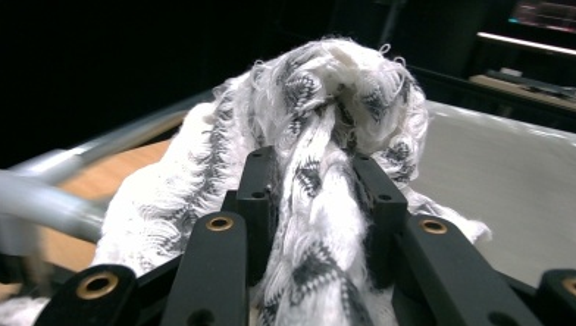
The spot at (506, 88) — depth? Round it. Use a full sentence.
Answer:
Seen from the camera, the spot at (506, 88) lies at a depth of 1.1 m.
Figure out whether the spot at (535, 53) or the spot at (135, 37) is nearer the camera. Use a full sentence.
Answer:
Of the spot at (535, 53) and the spot at (135, 37), the one nearer the lens is the spot at (135, 37).
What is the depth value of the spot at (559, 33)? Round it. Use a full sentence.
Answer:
Judging by eye, the spot at (559, 33) is 1.3 m from the camera.
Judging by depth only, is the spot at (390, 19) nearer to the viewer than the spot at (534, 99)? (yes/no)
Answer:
no
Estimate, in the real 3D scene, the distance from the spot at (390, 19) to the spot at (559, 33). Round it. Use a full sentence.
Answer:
As the crow flies, the spot at (390, 19) to the spot at (559, 33) is 0.8 m.
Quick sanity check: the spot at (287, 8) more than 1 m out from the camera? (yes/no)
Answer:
yes
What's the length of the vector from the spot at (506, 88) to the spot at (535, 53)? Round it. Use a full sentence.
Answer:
The Euclidean distance from the spot at (506, 88) to the spot at (535, 53) measures 0.4 m.
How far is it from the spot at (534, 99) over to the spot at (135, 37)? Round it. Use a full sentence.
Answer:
The spot at (534, 99) and the spot at (135, 37) sit about 1.3 m from each other.
